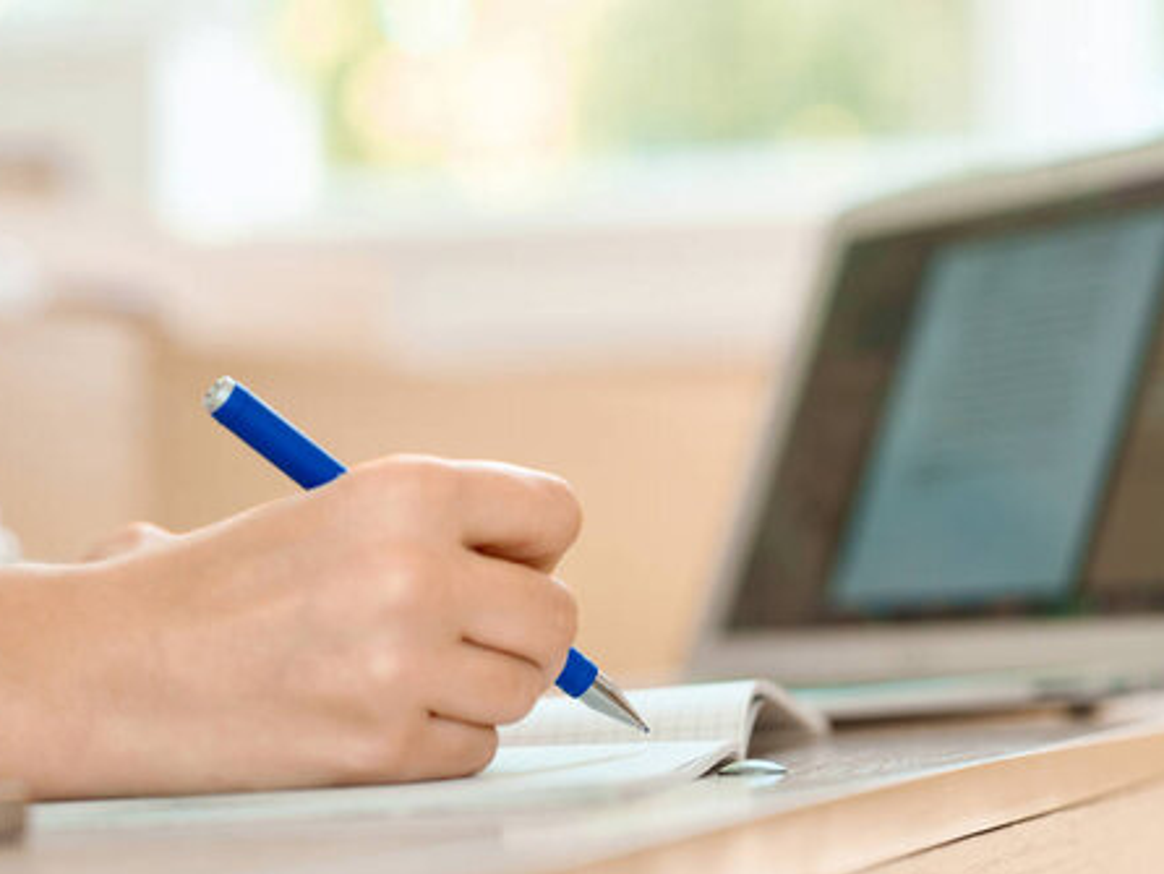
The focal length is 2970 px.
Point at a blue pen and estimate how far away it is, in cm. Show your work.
Pixel: (324, 470)
Opposite edges: (210, 387), (648, 726)
Size in the image = √((648 − 210)² + (726 − 387)²) = 554 px
Real size ≈ 12.8 cm
Distance = focal length × real size / size in the image = 2970 × 12.8 / 554 = 68.6 cm
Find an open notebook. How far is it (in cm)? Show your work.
Pixel: (518, 768)
Opposite edges: (32, 823), (823, 721)
Size in the image = √((823 − 32)² + (823 − 721)²) = 798 px
Real size ≈ 17.5 cm
Distance = focal length × real size / size in the image = 2970 × 17.5 / 798 = 65.1 cm
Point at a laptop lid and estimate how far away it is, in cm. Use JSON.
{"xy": [1032, 418], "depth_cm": 122.8}
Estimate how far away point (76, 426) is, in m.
1.710
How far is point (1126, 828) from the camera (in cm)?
68.7
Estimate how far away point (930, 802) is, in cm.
57.8
